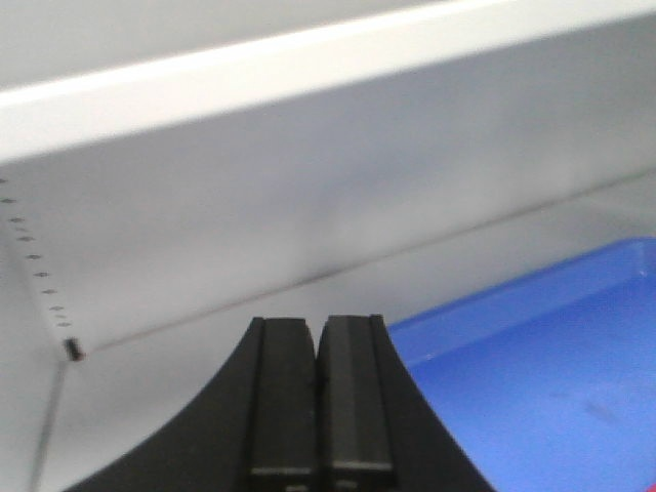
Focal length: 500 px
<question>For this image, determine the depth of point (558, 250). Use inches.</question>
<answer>I'd say 22.8 inches.</answer>
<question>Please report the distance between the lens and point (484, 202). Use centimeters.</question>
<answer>Approximately 67.2 centimeters.</answer>
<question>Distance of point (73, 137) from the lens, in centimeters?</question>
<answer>Approximately 16.6 centimeters.</answer>
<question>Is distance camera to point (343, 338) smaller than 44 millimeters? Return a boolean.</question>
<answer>false</answer>
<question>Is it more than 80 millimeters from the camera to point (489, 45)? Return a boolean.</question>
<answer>true</answer>
